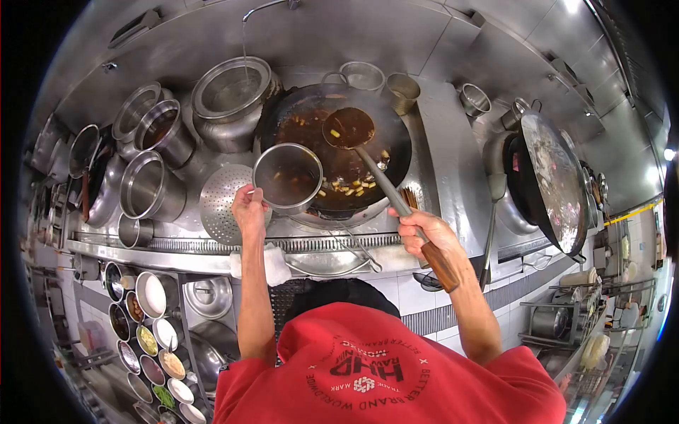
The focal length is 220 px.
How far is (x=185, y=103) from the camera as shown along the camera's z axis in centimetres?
70.5

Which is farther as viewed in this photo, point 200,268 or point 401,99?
point 401,99

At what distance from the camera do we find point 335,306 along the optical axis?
43.5cm

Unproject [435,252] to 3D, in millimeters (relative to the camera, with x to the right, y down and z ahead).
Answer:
(130, 68, 309)

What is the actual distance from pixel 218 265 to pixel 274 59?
815 millimetres

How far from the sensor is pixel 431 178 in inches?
32.64

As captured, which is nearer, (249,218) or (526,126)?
(249,218)

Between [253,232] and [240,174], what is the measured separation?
35.7 centimetres

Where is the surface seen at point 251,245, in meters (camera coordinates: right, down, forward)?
(-0.184, 0.070, 0.374)

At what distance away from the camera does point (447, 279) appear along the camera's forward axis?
0.911 ft

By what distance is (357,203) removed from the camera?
62.2 cm

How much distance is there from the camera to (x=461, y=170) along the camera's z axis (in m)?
0.803

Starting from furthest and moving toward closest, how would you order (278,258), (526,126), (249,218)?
1. (526,126)
2. (278,258)
3. (249,218)

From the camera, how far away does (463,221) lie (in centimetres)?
74.5

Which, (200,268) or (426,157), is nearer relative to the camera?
(200,268)

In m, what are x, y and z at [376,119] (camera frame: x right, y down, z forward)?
(0.085, -0.284, 0.658)

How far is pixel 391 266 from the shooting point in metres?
0.683

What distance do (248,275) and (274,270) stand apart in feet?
0.624

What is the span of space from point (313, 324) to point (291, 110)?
630mm

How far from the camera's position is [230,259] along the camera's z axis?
0.582 metres

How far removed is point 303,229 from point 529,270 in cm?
221.9

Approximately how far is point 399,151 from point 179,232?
0.834 meters

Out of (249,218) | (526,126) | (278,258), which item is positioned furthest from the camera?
(526,126)
